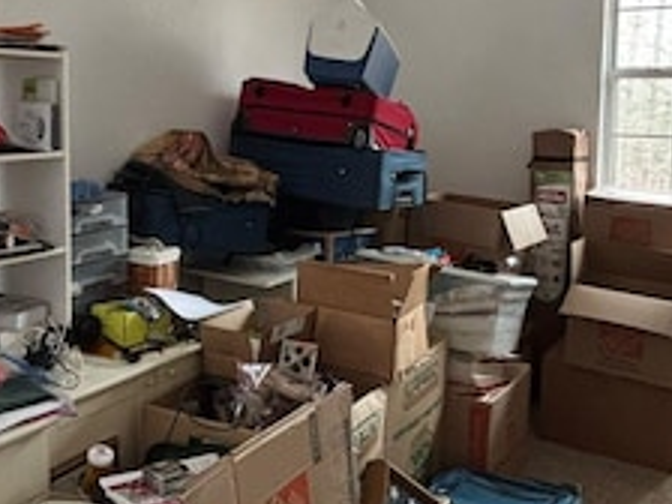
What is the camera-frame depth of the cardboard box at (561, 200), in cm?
351.0
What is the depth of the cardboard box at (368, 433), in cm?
225.2
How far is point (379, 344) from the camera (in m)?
2.475
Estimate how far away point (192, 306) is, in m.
2.302
